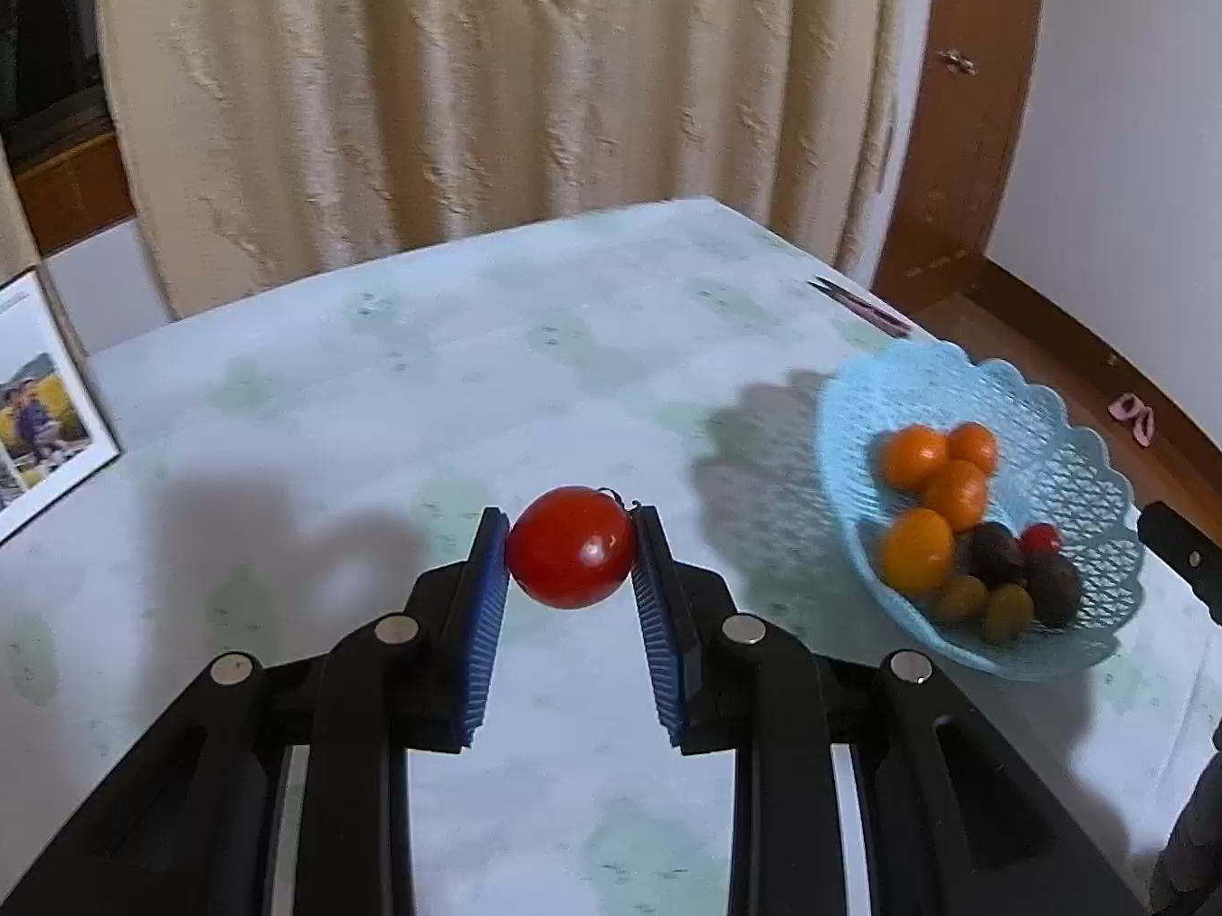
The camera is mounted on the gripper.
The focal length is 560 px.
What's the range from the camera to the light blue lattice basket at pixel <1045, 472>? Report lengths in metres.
Estimated at 0.246 metres.
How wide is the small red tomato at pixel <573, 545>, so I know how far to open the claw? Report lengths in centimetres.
2.6 centimetres, roughly.
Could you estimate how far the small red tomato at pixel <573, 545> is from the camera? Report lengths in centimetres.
I'd say 11.0 centimetres.
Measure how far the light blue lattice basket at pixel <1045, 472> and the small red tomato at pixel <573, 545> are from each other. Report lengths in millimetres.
Best guess: 322 millimetres.
